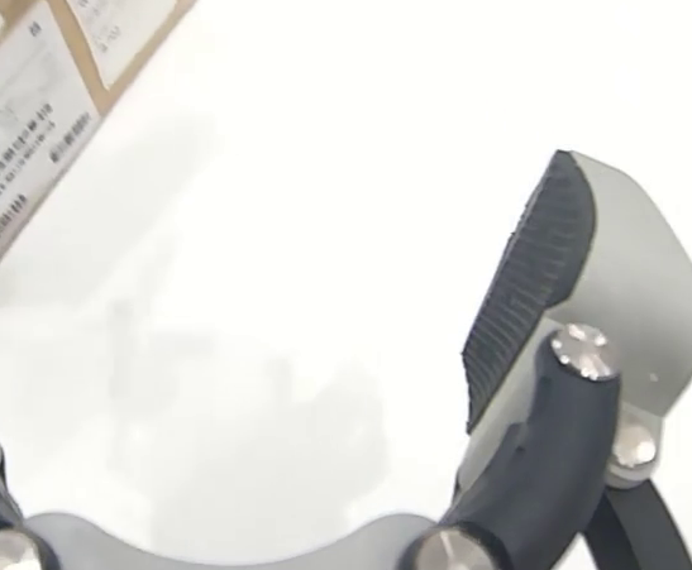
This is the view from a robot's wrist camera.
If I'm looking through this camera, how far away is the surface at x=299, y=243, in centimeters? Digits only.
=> 31.4
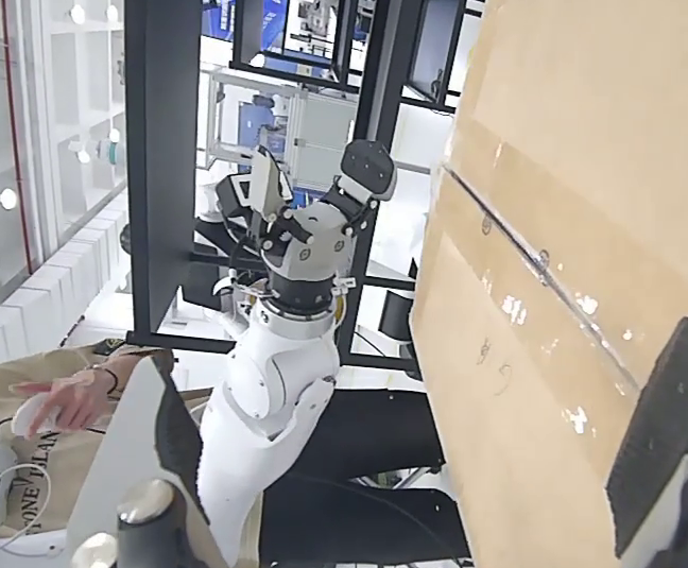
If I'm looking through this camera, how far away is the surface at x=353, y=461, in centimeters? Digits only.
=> 93.0
